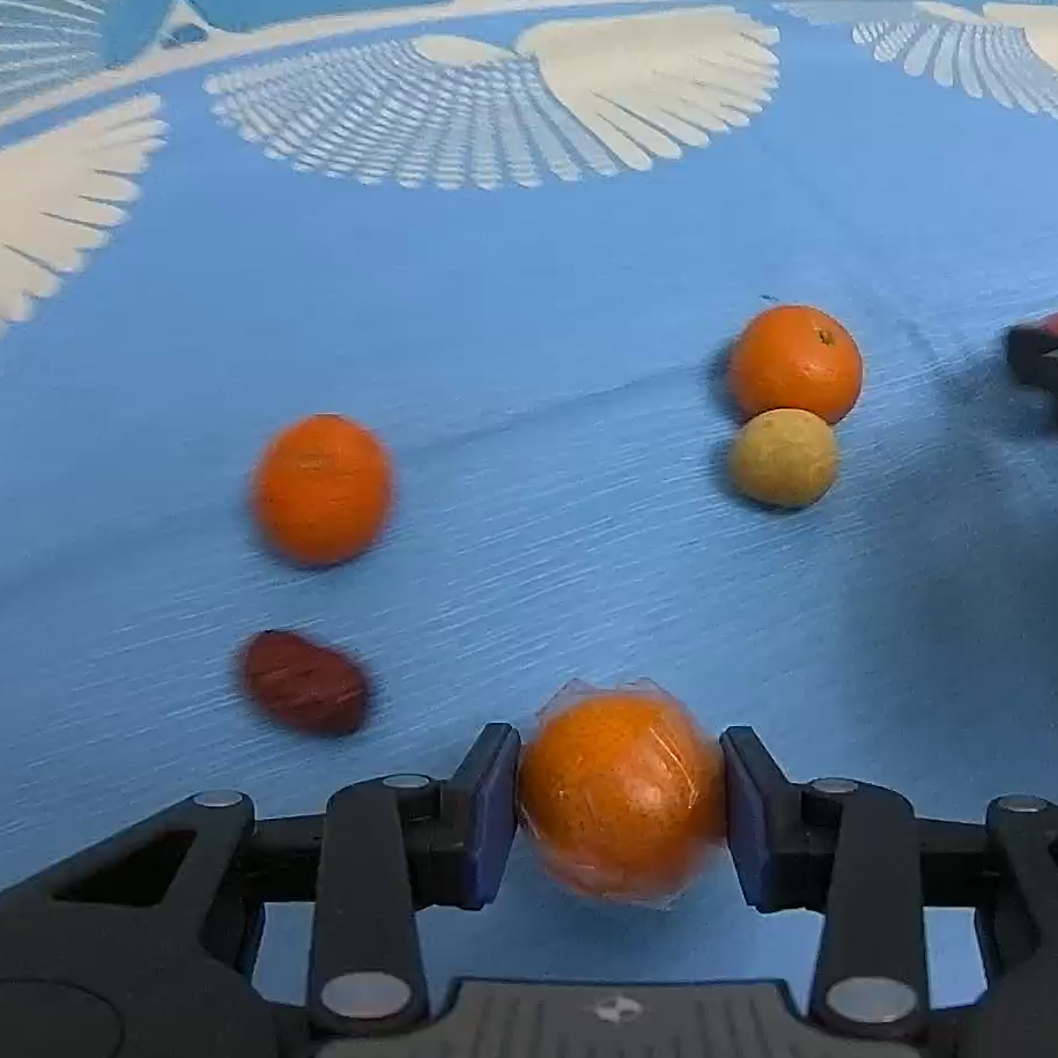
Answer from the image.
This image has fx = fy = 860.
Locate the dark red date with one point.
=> (302, 680)
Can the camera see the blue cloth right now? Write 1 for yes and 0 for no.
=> 1
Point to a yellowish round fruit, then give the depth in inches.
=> (784, 454), 8.5 inches
